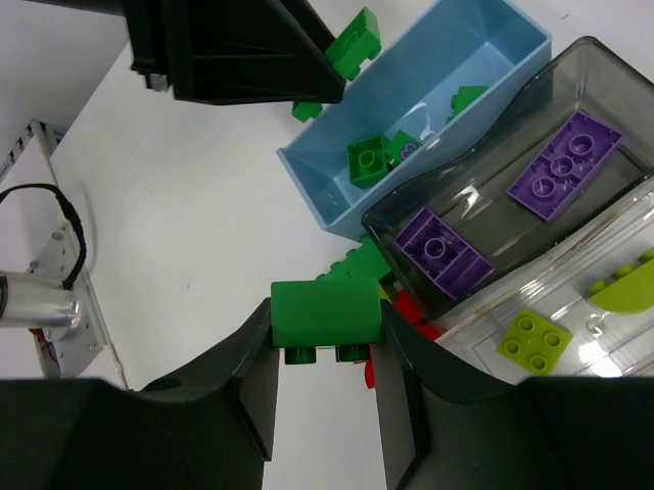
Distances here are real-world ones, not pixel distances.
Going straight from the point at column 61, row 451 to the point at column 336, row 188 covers 12.3 inches.
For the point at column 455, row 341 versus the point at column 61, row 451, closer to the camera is the point at column 61, row 451.
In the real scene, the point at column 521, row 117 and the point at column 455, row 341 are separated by 6.0 inches, point to point.
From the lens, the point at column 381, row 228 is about 10.5 inches away.
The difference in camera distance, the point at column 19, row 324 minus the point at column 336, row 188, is 4.8 inches.
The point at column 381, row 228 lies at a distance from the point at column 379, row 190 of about 1.1 inches.
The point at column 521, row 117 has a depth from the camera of 9.7 inches.
